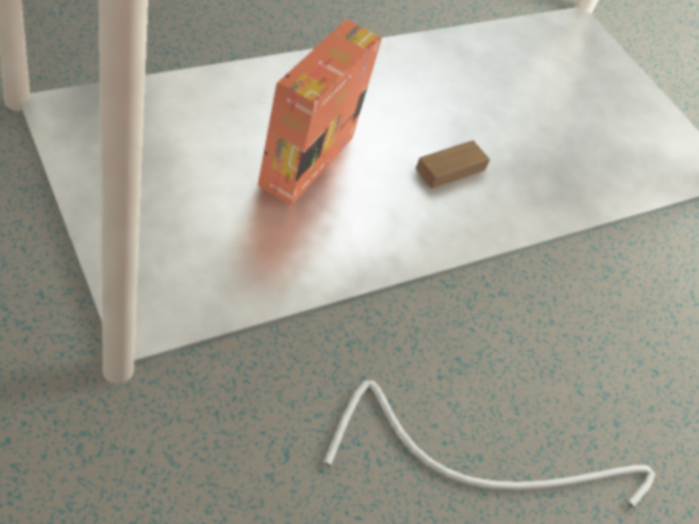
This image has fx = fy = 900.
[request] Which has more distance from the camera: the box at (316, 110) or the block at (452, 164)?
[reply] the block
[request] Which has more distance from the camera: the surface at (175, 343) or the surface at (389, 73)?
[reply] the surface at (389, 73)
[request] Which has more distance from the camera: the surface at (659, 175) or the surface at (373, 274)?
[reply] the surface at (659, 175)
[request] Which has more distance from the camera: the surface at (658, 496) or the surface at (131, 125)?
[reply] the surface at (658, 496)
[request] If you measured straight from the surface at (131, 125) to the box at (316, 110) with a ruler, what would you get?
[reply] roughly 190 mm
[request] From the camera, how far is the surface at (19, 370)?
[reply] roughly 465 mm
